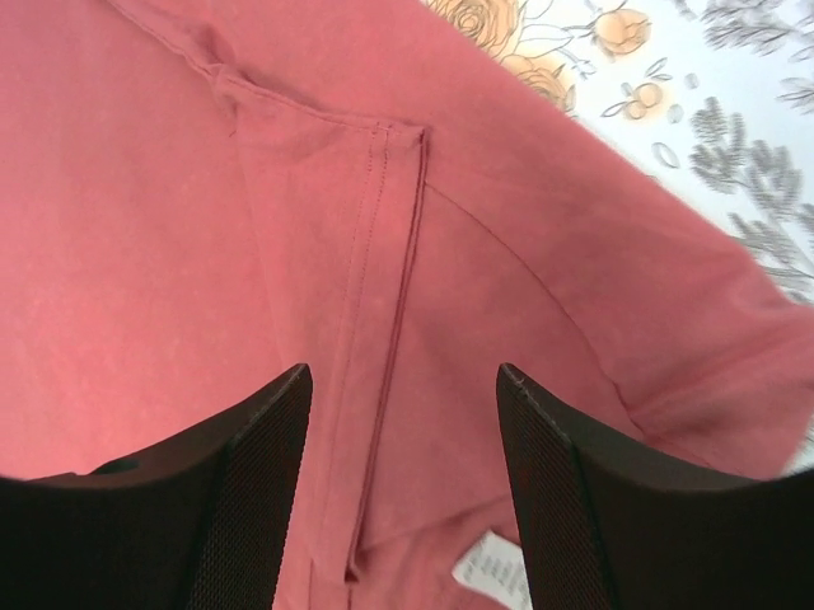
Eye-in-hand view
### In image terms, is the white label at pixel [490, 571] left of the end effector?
no

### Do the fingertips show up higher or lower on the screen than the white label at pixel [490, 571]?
higher

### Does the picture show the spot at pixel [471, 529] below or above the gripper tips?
below

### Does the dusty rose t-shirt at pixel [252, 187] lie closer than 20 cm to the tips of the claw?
yes

